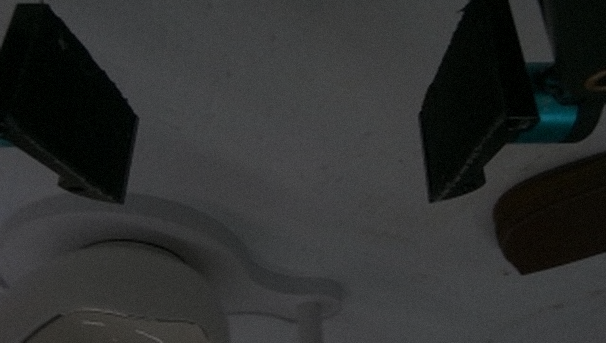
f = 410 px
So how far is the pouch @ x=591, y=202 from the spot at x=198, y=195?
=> 23.2 cm or so.
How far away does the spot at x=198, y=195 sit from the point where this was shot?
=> 24.9 cm from the camera.
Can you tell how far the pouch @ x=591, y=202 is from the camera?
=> I'd estimate 23.4 cm.
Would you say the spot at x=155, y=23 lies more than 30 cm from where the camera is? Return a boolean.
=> False
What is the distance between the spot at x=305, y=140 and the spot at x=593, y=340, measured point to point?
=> They're about 50.8 cm apart.
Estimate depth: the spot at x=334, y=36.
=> The camera is 17.5 cm from the spot at x=334, y=36.
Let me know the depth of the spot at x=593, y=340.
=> Looks like 50.2 cm.
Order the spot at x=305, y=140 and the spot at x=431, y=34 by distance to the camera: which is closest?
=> The spot at x=431, y=34, by the look of it.
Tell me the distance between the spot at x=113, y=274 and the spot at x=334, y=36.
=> ~16.5 cm
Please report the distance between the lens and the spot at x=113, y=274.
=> Maybe 21.9 cm.
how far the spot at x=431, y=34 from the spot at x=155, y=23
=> Roughly 11.8 cm.
